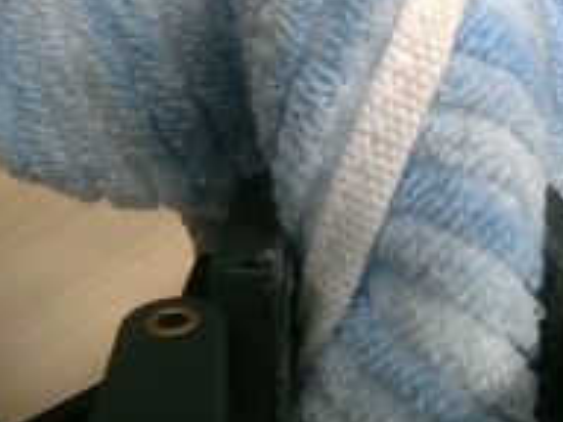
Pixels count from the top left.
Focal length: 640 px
**Do you think point [520, 159] or point [98, 77] is closer to the camera?**
Point [520, 159]

**I'd like the distance from the camera to point [280, 364]. Measure in centimetres. No need to be exact.**
8 cm

**Do you have the terry cloth in sight? (yes/no)**
Yes

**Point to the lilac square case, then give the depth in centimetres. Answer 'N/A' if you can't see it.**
N/A

